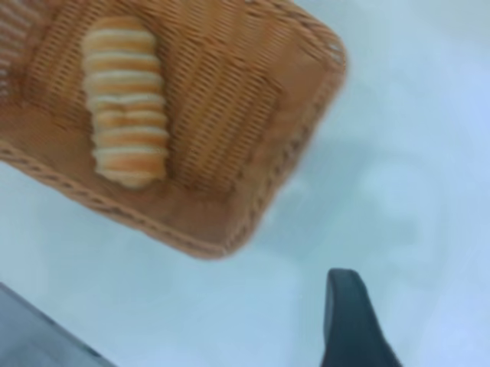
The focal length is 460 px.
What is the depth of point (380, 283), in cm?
44.5
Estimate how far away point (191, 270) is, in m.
0.448
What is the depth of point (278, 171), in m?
0.352
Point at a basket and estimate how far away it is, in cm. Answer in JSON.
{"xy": [253, 190], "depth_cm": 37.1}
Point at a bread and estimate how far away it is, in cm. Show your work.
Location: (126, 99)
Edge pixels: (117, 17), (132, 188)
Size in pixels = sqrt((132 - 117)**2 + (188 - 17)**2) = 172 px
Physical size ~ 14.5 cm
Depth = focal length * physical size / size in pixels = 460 * 14.5 / 172 = 38.8 cm
